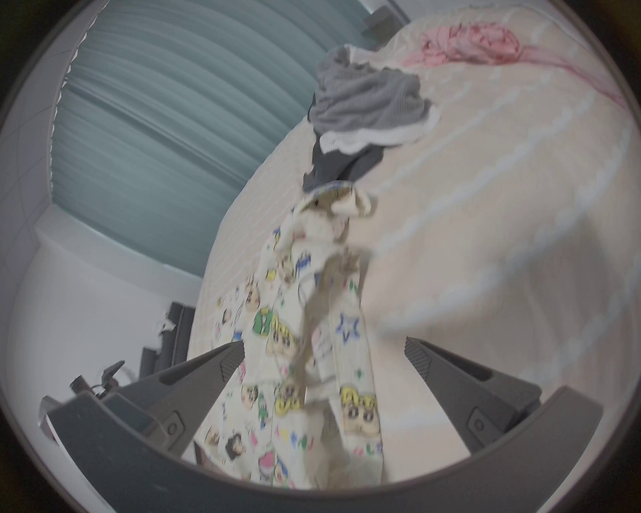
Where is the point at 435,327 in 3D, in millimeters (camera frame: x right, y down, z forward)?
(86, 52, 108)

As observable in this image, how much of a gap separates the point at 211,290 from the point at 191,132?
123.1 centimetres

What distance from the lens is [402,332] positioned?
0.410 ft

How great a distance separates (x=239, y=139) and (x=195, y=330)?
130.7 cm

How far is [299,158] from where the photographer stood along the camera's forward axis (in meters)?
0.49

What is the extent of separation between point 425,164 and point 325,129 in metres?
0.21

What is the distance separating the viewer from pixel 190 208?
4.596 ft

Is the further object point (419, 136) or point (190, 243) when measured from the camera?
point (190, 243)

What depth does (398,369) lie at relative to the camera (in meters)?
0.11

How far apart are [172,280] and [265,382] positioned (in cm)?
250.3

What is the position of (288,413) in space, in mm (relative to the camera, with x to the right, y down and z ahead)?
(-27, 136, 116)

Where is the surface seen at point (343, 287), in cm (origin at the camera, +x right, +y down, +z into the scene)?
(2.4, 3.1, 17.1)

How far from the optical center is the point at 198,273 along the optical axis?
2.10 m

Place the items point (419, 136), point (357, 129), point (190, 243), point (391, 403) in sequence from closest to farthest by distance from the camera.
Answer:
point (391, 403) < point (419, 136) < point (357, 129) < point (190, 243)

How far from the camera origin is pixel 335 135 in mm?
268

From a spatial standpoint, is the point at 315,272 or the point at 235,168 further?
the point at 235,168

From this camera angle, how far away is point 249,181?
1101mm

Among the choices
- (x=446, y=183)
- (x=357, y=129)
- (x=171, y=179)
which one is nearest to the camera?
(x=446, y=183)

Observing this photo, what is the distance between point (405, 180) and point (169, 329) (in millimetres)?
2502

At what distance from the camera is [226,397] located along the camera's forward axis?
247 mm

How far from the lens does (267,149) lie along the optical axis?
119.7 centimetres

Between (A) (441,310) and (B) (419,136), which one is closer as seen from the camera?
(A) (441,310)

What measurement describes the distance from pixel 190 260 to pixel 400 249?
96.70 inches
